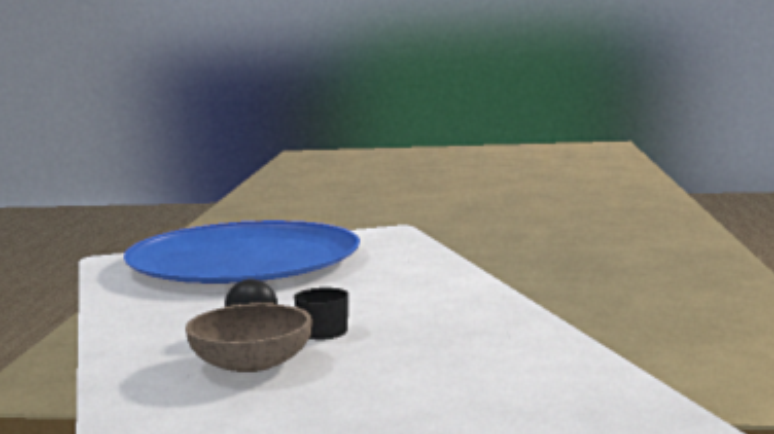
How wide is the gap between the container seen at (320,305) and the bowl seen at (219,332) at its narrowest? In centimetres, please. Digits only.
1.5
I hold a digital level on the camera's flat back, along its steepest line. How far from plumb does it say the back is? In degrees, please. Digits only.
12
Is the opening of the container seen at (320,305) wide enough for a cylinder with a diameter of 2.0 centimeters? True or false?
true
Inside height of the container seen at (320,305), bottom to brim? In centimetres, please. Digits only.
2.5
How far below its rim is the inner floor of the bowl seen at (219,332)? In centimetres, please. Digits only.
2.7
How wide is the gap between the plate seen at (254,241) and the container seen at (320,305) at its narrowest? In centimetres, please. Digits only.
10.8
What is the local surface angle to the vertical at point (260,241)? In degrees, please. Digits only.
88
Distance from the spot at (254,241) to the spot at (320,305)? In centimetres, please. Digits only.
33.6
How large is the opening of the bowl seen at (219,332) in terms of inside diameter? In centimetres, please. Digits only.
8.3
